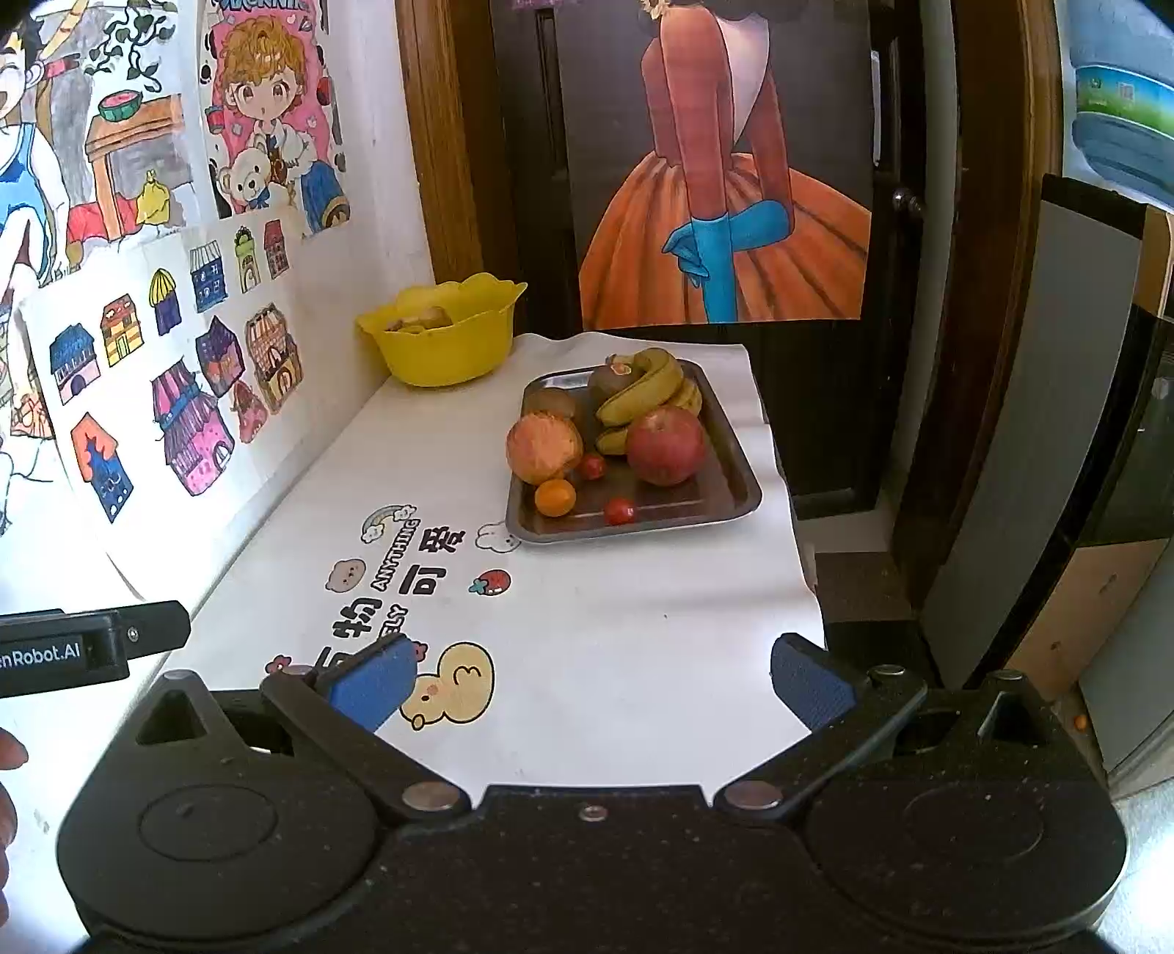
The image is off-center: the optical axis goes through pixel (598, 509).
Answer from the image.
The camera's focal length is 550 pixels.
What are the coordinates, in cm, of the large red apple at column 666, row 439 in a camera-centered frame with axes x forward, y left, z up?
(43.2, -5.8, 5.4)
